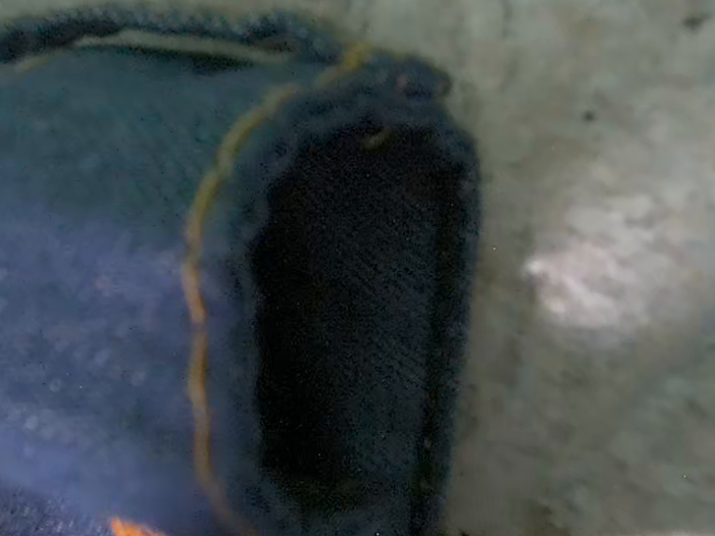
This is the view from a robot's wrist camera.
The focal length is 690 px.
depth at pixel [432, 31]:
2.6 inches
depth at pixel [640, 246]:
2.6 inches
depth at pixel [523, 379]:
3.1 inches
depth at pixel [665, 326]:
2.7 inches
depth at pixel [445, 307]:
2.9 inches
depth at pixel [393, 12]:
2.7 inches
